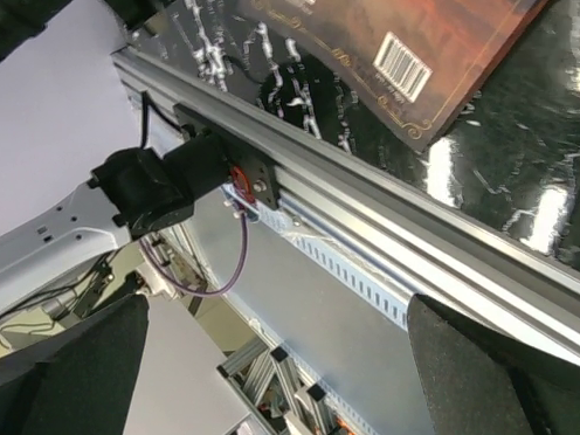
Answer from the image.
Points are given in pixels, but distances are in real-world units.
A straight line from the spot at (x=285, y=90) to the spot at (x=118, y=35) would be 45.3 cm long.
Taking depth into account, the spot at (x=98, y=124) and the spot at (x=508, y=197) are 67.1 cm apart.
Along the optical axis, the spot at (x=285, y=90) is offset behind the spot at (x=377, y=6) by 13.2 cm.
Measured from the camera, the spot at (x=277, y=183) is 47.9 cm away.
